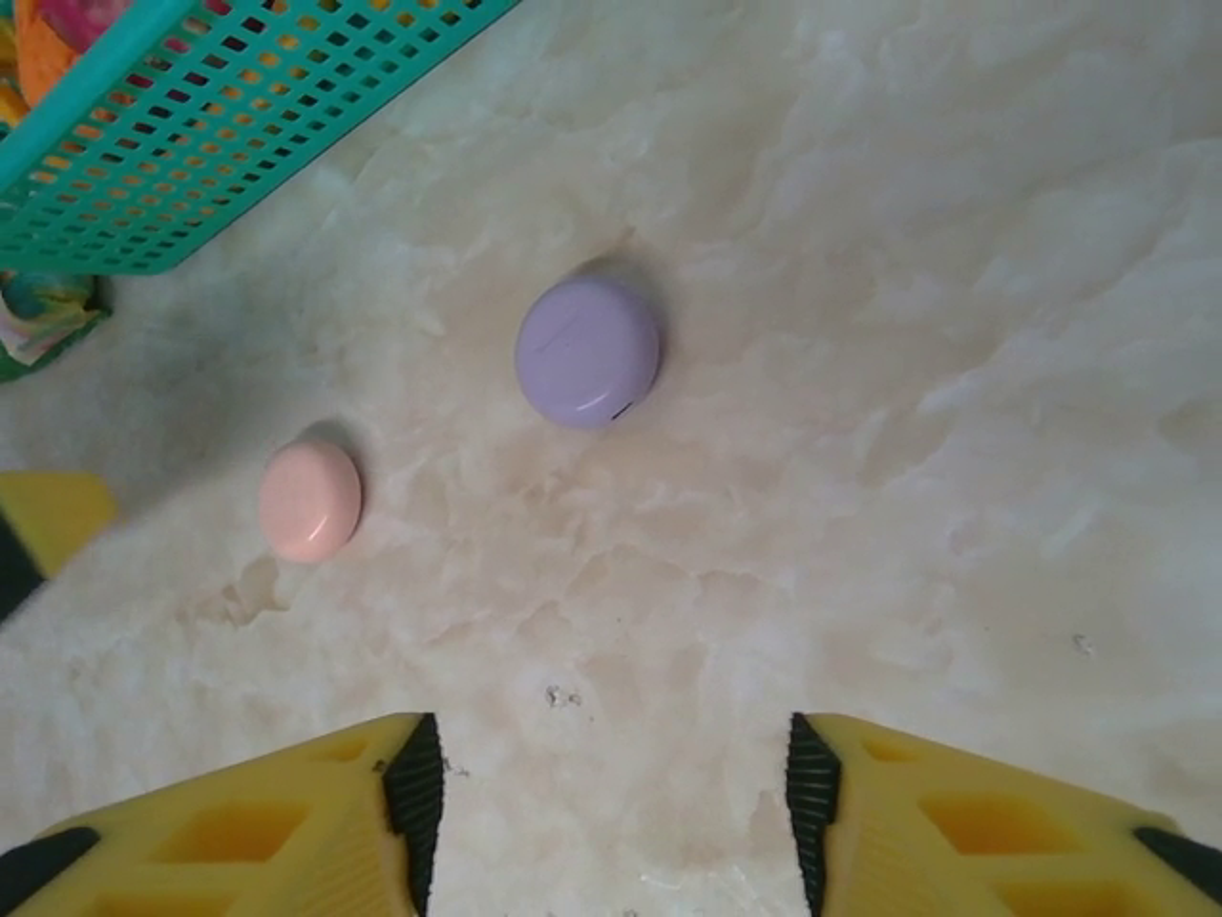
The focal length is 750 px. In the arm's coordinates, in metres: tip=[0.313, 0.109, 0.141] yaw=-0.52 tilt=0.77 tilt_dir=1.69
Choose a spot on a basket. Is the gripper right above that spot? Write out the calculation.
Basket: pixel (197, 106)
Where the gripper would land: (852, 651)
Error right in the image ≈ -0.205 m
Error up in the image ≈ 0.190 m
Image right, in the arm's axes = (cos(yaw), sin(yaw)) = (cos(-0.52), sin(-0.52)) = (0.868, -0.497)
Image up, in the arm's axes = (-sin(yaw), cos(yaw)) = (0.497, 0.868)
Move = error right × image right + error up × image up = -0.205 × (0.868, -0.497) + 0.190 × (0.497, 0.868) = (-0.084, 0.267) m
Target = tip + move = (0.313, 0.109) + (-0.084, 0.267) = (0.229, 0.376) m
Distance to move = √((-0.084)² + 0.267²) = 0.280 m
Lined up (within 0.02 m)? 0.280 ≥ 0.02, so no
